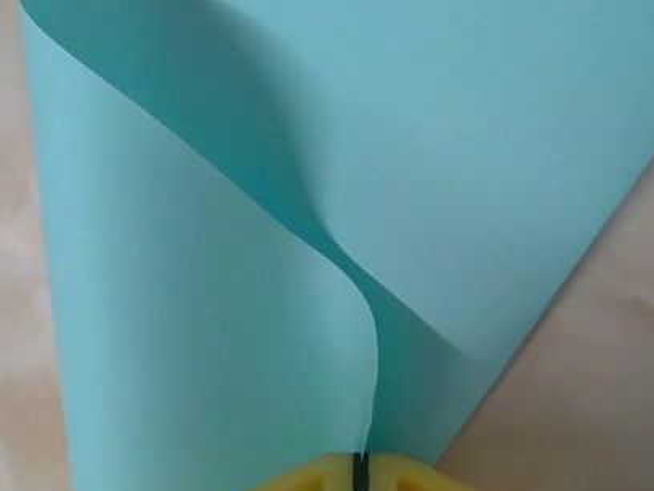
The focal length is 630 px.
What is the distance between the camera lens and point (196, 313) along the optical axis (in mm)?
101

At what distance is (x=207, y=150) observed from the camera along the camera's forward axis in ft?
0.33

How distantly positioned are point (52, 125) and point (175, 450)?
0.06 meters

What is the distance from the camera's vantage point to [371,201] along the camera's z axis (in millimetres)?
93

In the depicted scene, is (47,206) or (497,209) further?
(47,206)

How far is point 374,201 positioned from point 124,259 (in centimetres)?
4.2

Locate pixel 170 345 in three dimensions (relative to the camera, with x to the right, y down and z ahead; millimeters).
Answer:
(-25, 16, 102)

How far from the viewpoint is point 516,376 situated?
8.8 centimetres

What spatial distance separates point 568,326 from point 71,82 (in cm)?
8.7

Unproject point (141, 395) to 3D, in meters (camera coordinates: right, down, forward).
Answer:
(-0.030, 0.024, 0.103)

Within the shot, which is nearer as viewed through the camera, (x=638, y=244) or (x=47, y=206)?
(x=638, y=244)

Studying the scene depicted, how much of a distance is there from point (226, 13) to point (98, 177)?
0.03 meters

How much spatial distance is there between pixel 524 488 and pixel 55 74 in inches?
3.87

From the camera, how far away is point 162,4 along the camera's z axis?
10.5 cm

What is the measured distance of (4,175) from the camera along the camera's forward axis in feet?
0.40

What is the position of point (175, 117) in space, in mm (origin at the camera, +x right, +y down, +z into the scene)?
(-24, -20, 103)

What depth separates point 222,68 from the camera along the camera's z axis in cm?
10.1

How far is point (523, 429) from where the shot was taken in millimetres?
88

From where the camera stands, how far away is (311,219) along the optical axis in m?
0.10
